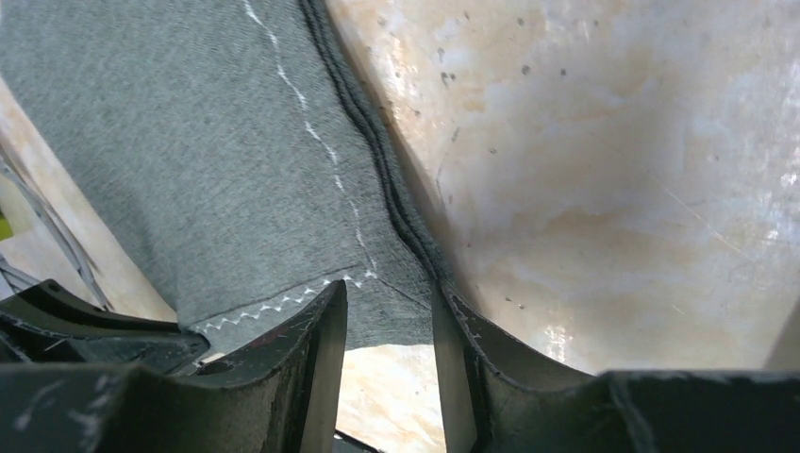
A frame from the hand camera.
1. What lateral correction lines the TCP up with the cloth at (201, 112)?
Left 91 millimetres.
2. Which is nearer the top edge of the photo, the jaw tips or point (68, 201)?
Point (68, 201).
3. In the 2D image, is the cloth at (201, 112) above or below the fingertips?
Above.
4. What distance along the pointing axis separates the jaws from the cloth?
88 millimetres.
